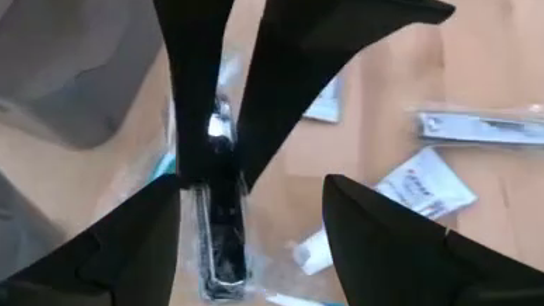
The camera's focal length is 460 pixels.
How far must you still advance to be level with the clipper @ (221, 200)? 0.015 m in the pointing direction.
